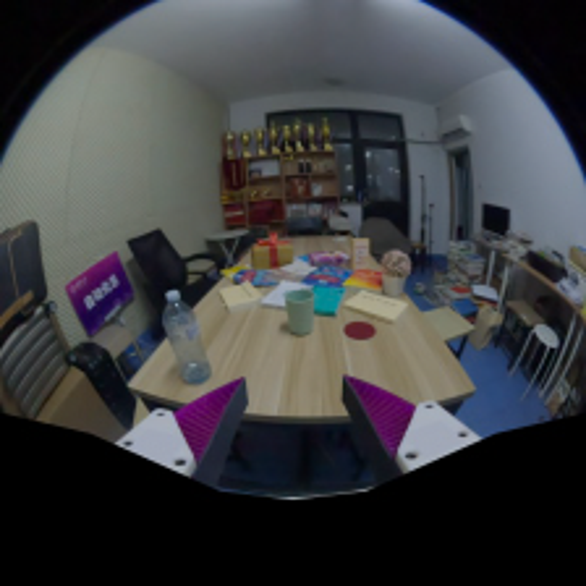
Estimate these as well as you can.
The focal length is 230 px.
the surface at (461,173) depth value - 277 cm
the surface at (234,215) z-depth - 352 cm
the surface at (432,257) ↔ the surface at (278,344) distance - 419 cm
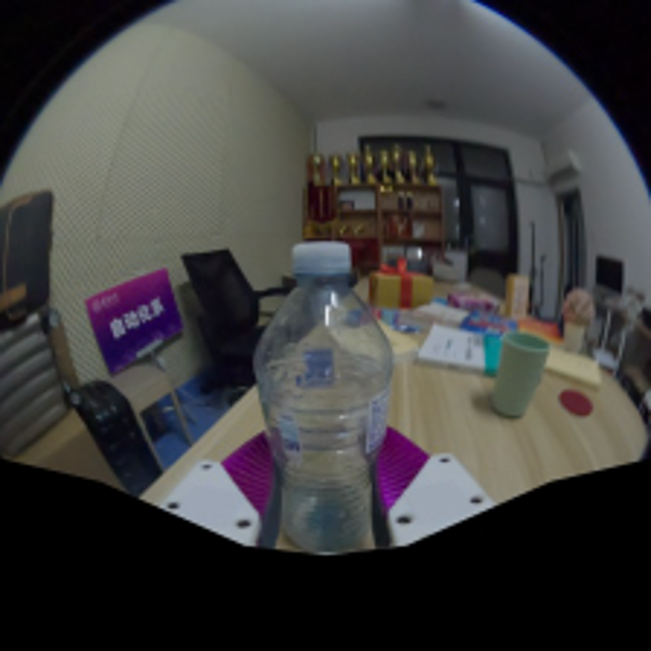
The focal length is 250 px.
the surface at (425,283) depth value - 81 cm
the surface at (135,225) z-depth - 103 cm
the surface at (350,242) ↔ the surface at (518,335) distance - 317 cm
